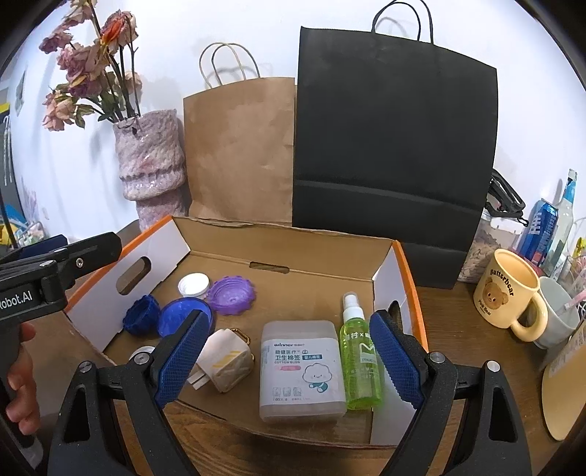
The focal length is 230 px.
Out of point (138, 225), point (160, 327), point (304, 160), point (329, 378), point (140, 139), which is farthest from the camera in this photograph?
point (138, 225)

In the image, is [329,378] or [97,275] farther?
[97,275]

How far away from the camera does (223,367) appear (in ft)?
0.49

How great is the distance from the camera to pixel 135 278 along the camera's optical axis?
235 millimetres

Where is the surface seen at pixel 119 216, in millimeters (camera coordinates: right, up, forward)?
(-509, 96, 526)

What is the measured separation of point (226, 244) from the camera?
1.031 ft

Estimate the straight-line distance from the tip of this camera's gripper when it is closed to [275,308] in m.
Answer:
0.13

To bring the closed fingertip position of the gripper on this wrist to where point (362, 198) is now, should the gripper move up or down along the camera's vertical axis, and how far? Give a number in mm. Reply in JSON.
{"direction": "up", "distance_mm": 95}

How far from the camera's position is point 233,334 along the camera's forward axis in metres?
0.17

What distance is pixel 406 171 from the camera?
220 millimetres

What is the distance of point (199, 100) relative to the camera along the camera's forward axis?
0.28m

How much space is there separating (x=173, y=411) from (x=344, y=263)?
0.26 meters

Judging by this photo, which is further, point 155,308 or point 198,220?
point 198,220

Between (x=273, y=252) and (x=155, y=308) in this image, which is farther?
(x=273, y=252)

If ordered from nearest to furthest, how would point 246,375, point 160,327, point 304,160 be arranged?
point 246,375, point 160,327, point 304,160

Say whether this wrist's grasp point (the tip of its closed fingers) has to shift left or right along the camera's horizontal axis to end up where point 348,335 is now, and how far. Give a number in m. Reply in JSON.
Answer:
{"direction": "right", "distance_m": 0.052}

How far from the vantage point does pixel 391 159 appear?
218 millimetres

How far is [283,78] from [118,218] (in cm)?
60.1

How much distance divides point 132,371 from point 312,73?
283 millimetres

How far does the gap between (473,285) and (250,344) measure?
34.1cm

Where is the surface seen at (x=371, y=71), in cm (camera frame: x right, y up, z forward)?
(8.8, 19.0, 17.5)

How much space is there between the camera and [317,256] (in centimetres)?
28.7

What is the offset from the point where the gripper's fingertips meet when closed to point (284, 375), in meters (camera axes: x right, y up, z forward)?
(-0.005, -0.054, 0.012)

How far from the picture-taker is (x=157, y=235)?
279 millimetres

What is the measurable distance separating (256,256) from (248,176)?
115mm

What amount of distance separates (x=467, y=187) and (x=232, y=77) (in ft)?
1.27

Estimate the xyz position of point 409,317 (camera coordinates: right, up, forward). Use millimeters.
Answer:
(99, -57, 162)
